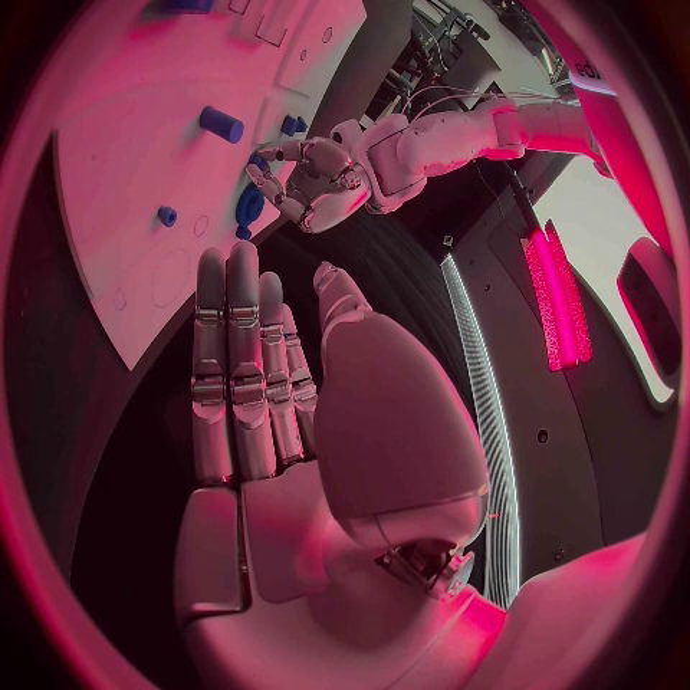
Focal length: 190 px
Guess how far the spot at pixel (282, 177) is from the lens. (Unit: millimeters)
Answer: The camera is 315mm from the spot at pixel (282, 177).
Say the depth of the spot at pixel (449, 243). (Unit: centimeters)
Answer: 286.9cm from the camera.
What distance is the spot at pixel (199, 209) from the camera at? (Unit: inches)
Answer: The spot at pixel (199, 209) sits about 6.4in away.
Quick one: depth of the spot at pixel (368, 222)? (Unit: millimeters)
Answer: Estimated at 1781mm.
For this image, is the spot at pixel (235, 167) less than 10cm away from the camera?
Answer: no
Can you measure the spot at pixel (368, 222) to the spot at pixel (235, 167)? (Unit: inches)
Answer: It's about 72.5in.
